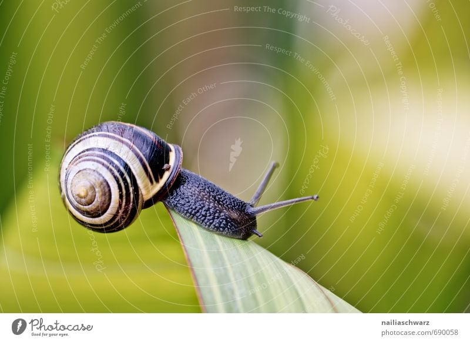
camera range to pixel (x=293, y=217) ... 9 cm.
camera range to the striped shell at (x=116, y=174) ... 9 cm.
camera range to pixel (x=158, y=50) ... 9 cm.
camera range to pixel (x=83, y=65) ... 9 cm.
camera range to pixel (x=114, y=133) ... 9 cm.
